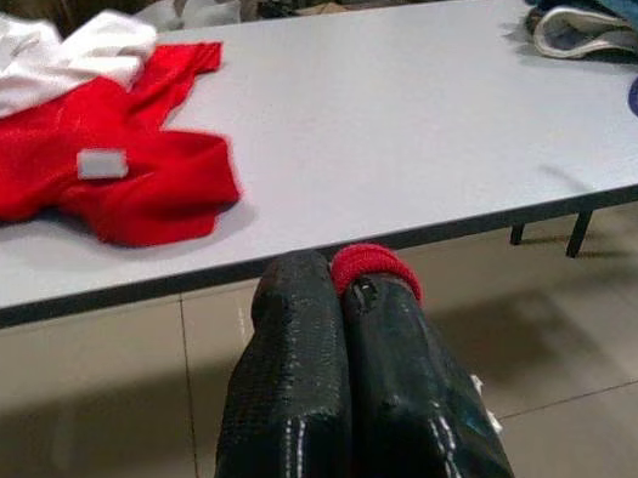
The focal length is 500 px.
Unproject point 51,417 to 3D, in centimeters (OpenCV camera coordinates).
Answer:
(-52.0, 35.0, 91.8)

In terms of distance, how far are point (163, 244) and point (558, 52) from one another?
0.51m

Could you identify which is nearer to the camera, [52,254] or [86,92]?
[52,254]

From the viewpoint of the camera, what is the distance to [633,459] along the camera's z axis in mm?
910

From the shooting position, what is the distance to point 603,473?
2.918 ft

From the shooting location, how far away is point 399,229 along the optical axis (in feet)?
1.04

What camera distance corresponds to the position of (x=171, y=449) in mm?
868

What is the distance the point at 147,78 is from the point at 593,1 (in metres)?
0.52

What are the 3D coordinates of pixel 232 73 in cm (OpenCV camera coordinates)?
(-10.1, -19.2, 56.7)

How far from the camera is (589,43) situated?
568 mm

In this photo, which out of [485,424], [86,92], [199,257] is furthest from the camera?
[86,92]

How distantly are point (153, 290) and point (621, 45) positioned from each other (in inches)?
22.21

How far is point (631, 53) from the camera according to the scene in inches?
22.54

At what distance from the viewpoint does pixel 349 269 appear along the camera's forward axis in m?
0.09

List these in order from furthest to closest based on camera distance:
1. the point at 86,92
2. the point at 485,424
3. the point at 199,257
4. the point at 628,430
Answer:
1. the point at 628,430
2. the point at 86,92
3. the point at 199,257
4. the point at 485,424

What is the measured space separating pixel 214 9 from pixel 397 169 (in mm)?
1128

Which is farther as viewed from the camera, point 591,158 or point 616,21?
point 616,21

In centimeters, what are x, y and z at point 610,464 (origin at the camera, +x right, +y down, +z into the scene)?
(52.8, 41.0, 90.3)

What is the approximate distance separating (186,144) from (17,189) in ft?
0.39

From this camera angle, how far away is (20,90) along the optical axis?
1.268 ft

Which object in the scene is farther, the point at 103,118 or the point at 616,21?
the point at 616,21

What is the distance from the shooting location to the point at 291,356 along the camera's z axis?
2.44 inches

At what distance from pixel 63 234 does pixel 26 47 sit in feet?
0.71
